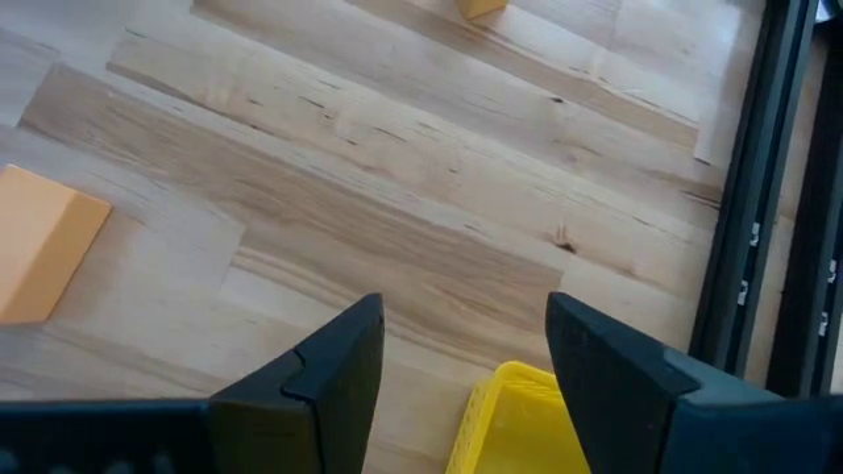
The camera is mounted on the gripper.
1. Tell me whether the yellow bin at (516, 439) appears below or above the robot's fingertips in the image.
below
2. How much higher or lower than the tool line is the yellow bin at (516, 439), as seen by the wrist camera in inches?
down: 4.9
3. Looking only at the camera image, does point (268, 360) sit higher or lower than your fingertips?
lower
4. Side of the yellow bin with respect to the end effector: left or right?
right
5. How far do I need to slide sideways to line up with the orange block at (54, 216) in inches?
left: 6.7
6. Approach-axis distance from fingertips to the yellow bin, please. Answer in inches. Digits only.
3.1
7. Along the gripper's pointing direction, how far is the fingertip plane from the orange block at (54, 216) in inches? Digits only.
2.9
